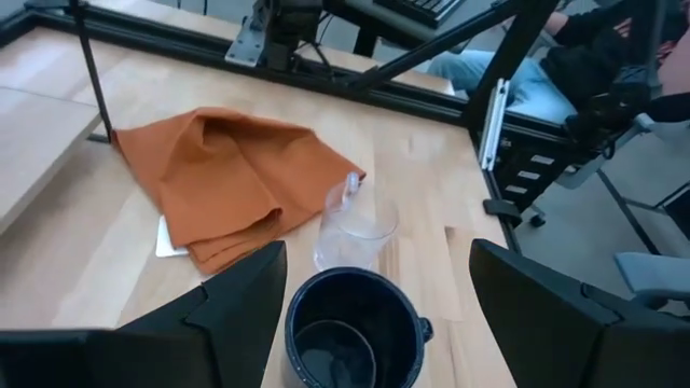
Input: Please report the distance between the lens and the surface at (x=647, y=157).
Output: 2554 millimetres.
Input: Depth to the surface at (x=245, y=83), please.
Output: 576 millimetres.
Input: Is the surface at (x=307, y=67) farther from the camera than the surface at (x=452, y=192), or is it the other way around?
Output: The surface at (x=307, y=67).
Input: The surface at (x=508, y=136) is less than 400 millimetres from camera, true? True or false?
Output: False.
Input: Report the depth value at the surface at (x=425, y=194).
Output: 500 millimetres.
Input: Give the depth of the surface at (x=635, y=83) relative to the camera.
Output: 580 millimetres.
